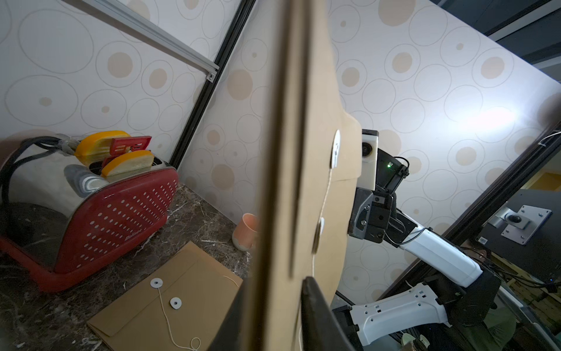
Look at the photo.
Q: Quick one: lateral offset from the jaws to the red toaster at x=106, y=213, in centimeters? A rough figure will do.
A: Left 29 cm.
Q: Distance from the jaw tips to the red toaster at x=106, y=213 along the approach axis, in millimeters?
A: Roughly 208 mm.
